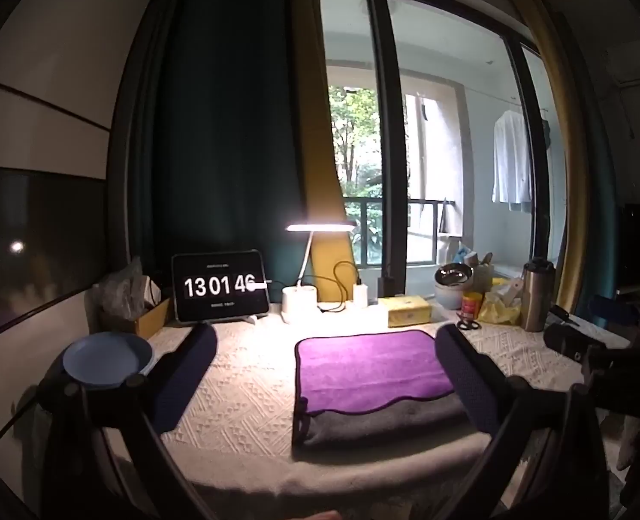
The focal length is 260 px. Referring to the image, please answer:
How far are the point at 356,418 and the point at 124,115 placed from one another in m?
0.85

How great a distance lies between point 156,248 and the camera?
667mm

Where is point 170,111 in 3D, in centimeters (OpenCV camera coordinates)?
(-43.4, -42.3, 57.4)

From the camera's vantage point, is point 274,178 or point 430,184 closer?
point 274,178

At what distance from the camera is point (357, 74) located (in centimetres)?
200.6

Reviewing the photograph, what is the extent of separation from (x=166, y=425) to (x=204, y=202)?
0.69 metres

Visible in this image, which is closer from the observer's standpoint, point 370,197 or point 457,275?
point 457,275

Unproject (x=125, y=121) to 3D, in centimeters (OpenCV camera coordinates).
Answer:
(-52.9, -36.7, 48.6)

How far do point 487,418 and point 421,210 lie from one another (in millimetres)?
2903

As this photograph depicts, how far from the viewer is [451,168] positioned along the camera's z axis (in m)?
2.39

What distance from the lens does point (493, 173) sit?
2.18m

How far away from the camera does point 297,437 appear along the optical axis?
0.876ft

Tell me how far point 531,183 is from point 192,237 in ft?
4.92

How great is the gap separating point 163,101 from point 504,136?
7.566ft

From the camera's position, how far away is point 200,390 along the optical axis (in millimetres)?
355

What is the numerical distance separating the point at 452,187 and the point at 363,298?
231.1 cm

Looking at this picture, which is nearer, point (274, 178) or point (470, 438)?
point (470, 438)

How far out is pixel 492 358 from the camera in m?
0.41

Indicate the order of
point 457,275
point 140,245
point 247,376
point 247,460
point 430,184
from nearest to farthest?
point 247,460, point 247,376, point 140,245, point 457,275, point 430,184

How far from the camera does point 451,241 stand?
2407 mm

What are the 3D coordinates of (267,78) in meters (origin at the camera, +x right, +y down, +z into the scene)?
(-0.144, -0.489, 0.575)

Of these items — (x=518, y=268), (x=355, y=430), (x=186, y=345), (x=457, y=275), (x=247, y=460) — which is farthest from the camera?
(x=518, y=268)

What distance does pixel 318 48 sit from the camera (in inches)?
21.58
